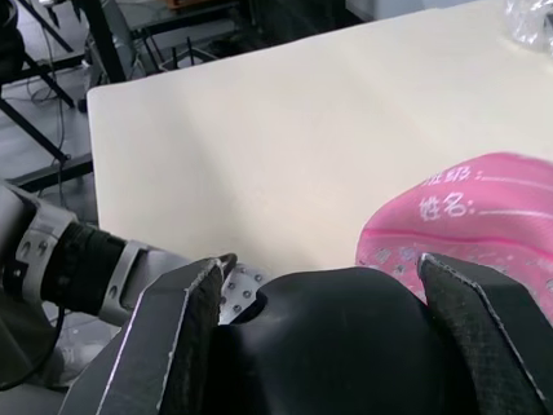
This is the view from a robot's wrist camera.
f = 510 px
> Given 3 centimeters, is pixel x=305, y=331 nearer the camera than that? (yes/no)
no
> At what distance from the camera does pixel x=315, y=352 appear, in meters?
About 0.07 meters from the camera.
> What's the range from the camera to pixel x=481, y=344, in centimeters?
Close to 7 centimeters.
